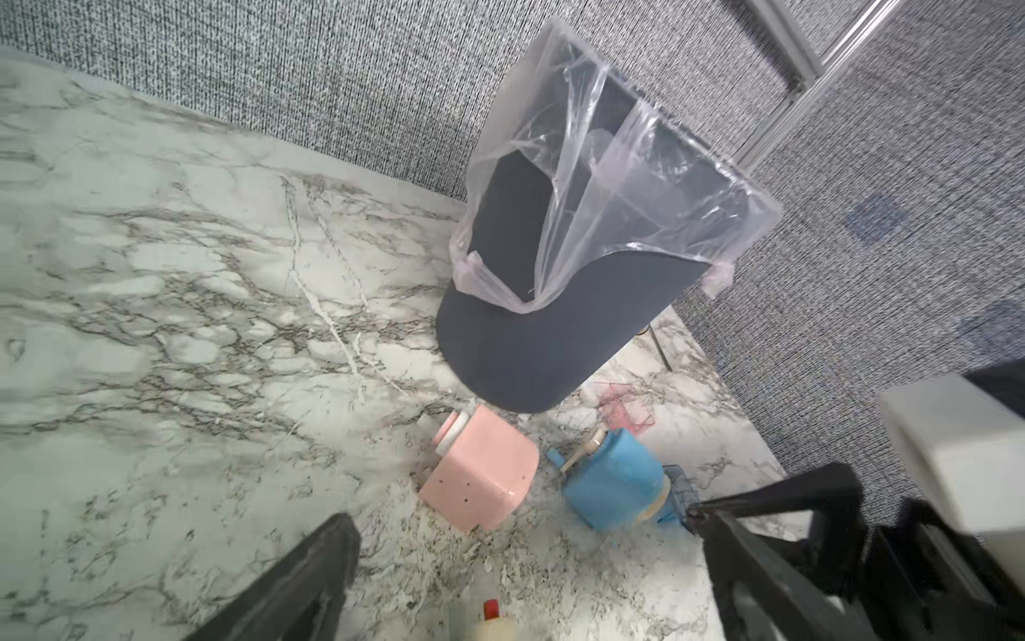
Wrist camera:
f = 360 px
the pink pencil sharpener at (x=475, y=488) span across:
3 inches
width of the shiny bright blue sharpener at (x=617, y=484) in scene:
4 inches
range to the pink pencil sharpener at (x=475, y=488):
10 inches
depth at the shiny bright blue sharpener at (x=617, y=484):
12 inches
